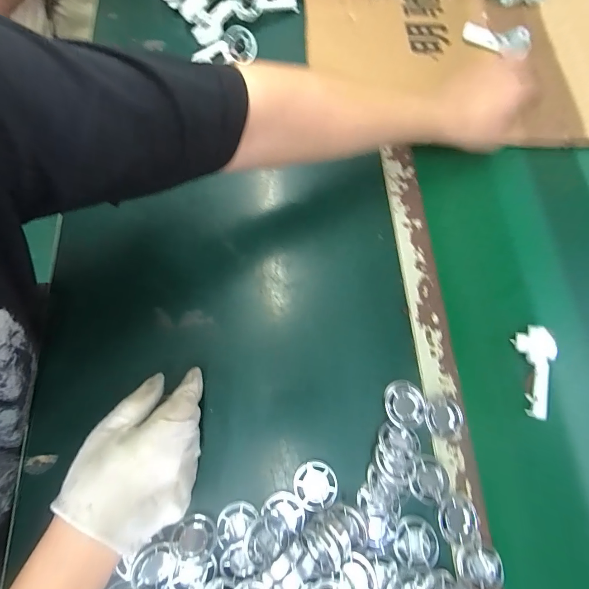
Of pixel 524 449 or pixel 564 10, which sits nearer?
pixel 524 449

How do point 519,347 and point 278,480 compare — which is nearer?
point 278,480

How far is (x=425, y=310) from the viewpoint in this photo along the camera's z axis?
374 mm

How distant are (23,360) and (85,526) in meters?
0.15

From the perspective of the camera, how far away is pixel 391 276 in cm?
38.0

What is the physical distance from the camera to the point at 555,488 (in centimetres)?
32.9

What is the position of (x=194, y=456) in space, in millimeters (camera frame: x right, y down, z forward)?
(-87, 141, 289)

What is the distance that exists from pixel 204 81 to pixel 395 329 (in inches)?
11.35

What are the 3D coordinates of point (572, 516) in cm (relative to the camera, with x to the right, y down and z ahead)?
(26.3, 21.0, 31.4)

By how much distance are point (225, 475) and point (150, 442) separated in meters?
0.10

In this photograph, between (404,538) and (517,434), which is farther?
(517,434)

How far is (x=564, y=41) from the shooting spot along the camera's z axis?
1.711 feet

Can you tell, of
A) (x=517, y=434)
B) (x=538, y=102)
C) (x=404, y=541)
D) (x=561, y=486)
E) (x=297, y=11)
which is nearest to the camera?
(x=404, y=541)

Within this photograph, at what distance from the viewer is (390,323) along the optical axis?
0.37 m

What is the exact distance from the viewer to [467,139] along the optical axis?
415 millimetres

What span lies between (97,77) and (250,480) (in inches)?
13.35

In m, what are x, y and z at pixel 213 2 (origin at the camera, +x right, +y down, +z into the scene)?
(-0.119, -0.430, 0.488)

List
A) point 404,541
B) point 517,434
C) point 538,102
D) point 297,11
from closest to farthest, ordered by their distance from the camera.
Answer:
point 404,541 → point 517,434 → point 538,102 → point 297,11

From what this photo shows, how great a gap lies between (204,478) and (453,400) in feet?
0.85

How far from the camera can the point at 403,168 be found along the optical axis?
43.2 cm

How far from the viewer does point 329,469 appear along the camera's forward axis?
31.0 centimetres

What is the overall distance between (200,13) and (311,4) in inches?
6.73

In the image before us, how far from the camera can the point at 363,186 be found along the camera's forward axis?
426mm
